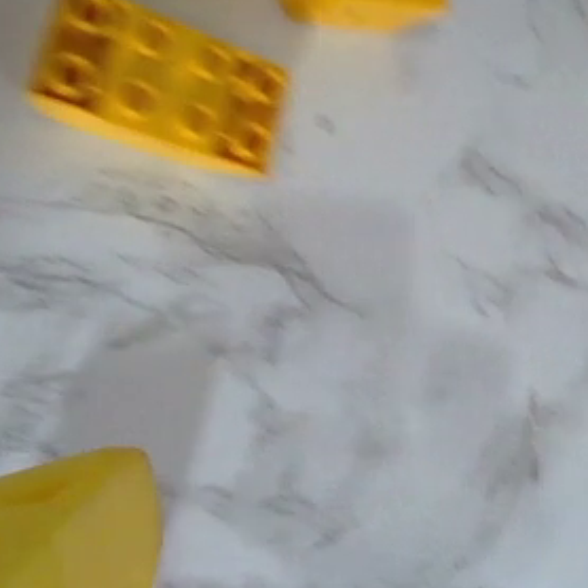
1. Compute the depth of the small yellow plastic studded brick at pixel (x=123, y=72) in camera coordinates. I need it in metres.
0.204 metres.
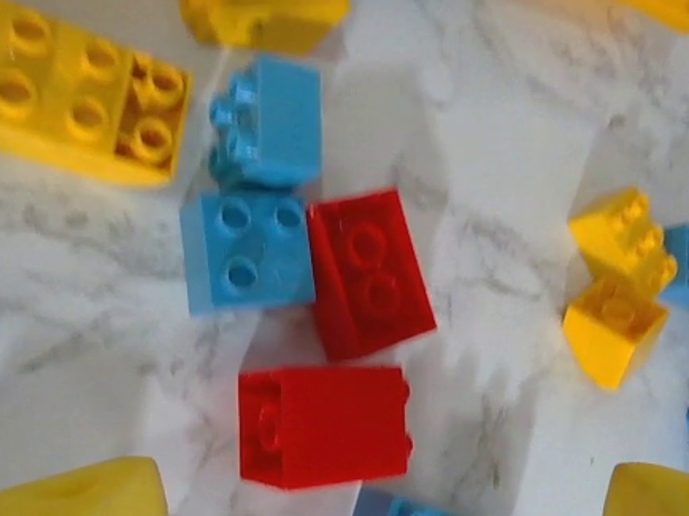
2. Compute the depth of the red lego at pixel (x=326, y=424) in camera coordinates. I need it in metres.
0.164 metres.
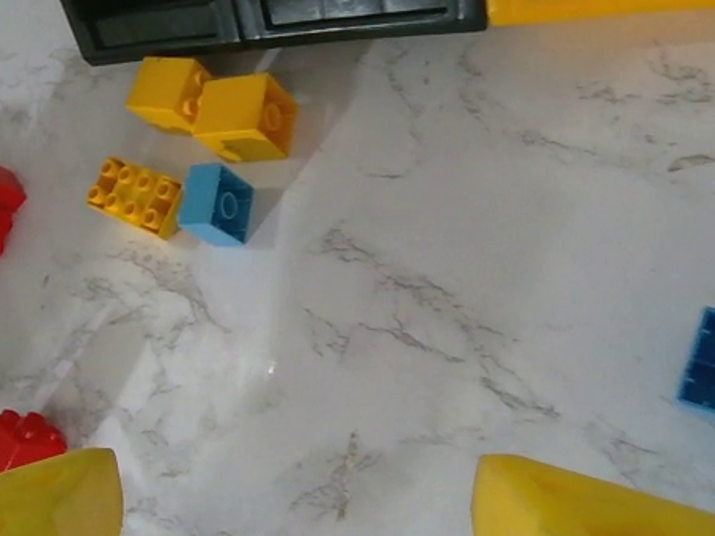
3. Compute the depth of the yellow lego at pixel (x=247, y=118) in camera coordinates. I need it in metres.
0.295 metres.
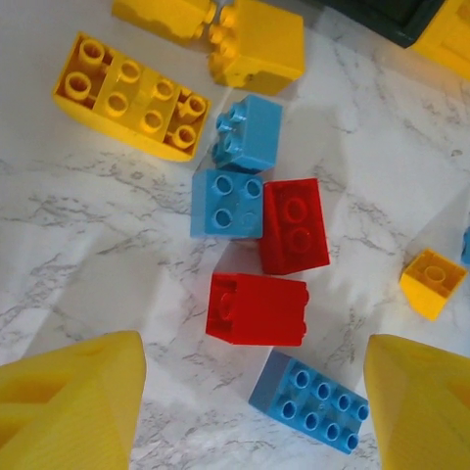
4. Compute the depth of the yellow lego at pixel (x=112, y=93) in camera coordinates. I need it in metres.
0.159 metres.
